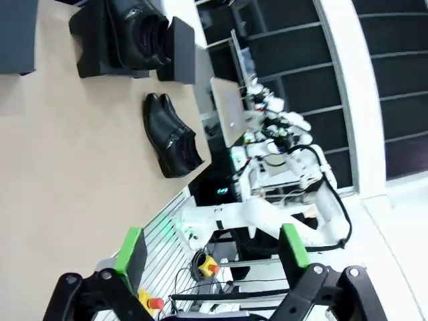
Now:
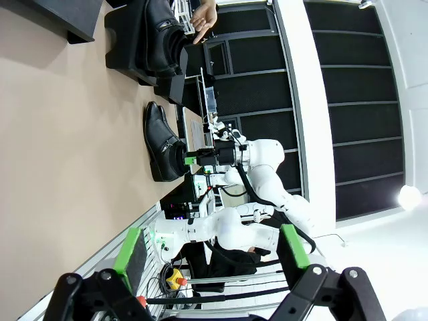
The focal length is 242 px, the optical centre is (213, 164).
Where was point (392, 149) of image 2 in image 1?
out of view
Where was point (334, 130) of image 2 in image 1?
[379, 83]
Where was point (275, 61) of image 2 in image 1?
[308, 14]
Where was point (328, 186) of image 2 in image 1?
[375, 143]
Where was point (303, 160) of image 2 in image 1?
[350, 116]
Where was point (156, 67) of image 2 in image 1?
[134, 63]
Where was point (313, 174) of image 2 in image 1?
[361, 131]
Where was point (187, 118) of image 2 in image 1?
[217, 89]
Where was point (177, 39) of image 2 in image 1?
[154, 23]
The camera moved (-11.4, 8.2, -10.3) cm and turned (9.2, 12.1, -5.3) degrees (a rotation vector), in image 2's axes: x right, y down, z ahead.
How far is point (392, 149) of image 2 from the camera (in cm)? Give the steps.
In image 1: out of view, so can't triangulate
Depth by eye ≈ 414.0 cm
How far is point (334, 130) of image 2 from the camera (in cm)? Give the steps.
In image 1: (379, 83)
Lens distortion: too large to triangulate
Depth by eye ≈ 429.5 cm
